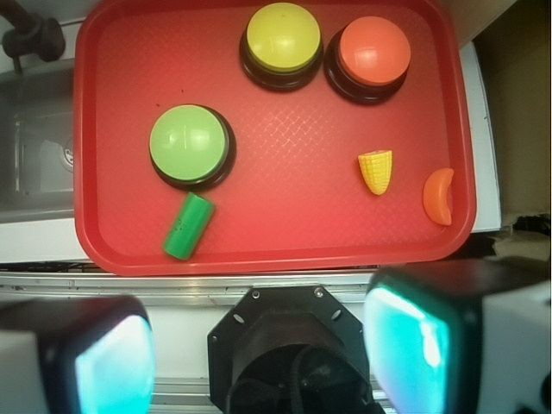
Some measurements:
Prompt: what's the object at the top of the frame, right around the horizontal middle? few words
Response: yellow dome button, black base

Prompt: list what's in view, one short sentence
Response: A red tray holds green, yellow and orange buttons, a green cylinder, a toy corn piece and an orange wedge, with part of a sink at left and the gripper at the bottom.

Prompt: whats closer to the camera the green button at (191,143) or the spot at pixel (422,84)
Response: The green button at (191,143).

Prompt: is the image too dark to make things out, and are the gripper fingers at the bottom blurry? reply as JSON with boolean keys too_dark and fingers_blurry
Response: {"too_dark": false, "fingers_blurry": true}

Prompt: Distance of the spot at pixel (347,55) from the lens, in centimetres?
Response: Roughly 26.7 cm.

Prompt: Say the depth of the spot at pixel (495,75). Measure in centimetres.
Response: Roughly 30.5 cm.

